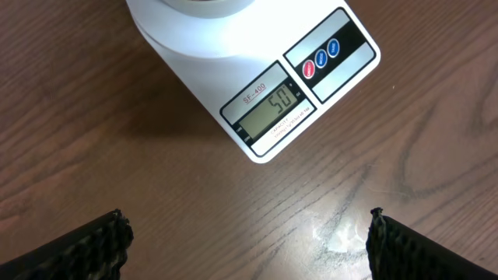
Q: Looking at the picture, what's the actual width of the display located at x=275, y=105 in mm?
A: Roughly 19 millimetres.
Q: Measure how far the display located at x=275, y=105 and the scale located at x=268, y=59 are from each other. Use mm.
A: ~39 millimetres
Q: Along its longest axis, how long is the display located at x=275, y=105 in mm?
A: Roughly 51 millimetres at its longest.
